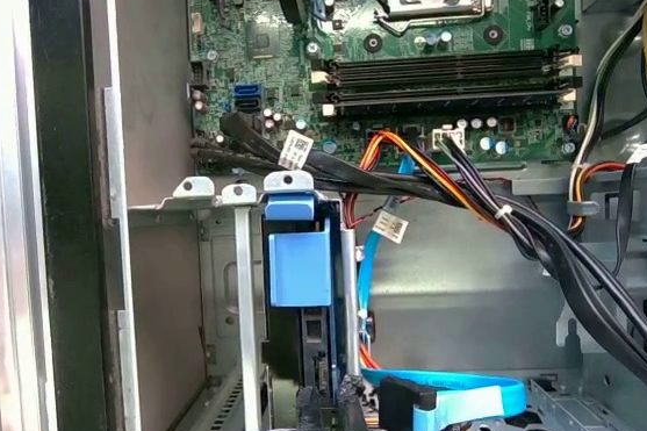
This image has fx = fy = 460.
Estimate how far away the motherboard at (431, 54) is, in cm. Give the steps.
Actual size ≈ 24.2 cm
Endpoints: (191, 54), (577, 54)
Apparent size = 577 − 191 = 386 px
Distance from the camera = focal length × actual size ÷ apparent size = 460 × 24.2 ÷ 386 = 28.8 cm
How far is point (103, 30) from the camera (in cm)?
15.3
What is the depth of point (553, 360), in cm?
31.1
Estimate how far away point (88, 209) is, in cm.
15.1
